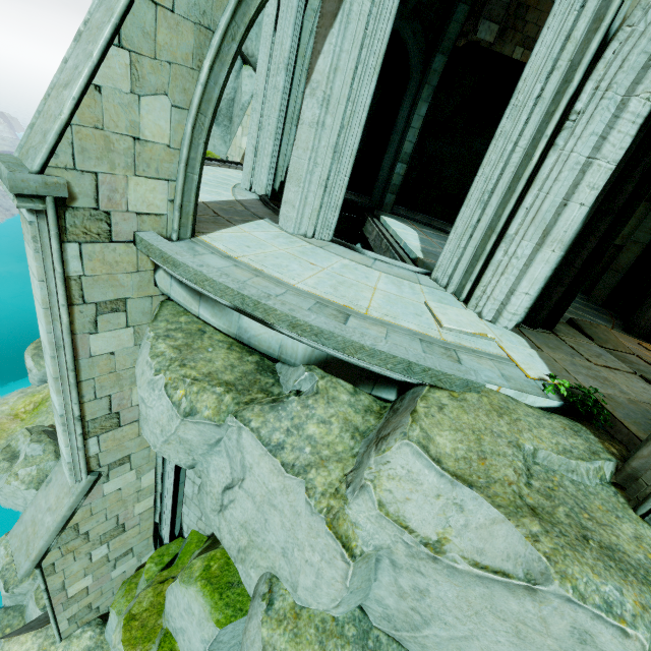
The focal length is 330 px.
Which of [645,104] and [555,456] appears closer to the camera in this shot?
[555,456]

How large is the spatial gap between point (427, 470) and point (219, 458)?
2.18 m

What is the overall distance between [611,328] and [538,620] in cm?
715

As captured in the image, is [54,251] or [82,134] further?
[54,251]

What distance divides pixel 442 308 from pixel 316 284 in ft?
6.34

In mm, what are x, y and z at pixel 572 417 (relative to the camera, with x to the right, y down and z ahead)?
(2775, 1036, 3662)

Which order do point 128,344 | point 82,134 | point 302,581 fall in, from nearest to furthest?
point 302,581 < point 82,134 < point 128,344

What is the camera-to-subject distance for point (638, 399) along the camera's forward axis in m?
4.11

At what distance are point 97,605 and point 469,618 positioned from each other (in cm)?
970

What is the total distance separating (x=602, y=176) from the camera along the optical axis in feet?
13.2

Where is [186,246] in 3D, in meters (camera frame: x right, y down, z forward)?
(-1.89, -1.07, 4.44)

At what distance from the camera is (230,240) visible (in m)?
5.14

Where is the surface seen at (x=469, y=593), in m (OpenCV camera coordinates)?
(0.97, 1.80, 2.19)

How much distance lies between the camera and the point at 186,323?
14.5 ft

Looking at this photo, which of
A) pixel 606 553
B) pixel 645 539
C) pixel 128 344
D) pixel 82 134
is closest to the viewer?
pixel 606 553

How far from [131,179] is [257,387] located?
2.87 meters

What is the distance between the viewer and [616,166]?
413cm

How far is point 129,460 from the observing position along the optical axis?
6.13m

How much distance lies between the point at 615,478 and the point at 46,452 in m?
18.9

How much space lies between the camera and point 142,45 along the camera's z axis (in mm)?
3328

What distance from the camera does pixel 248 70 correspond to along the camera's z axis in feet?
41.4

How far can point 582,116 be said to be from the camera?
4.00m

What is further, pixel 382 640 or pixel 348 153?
pixel 348 153
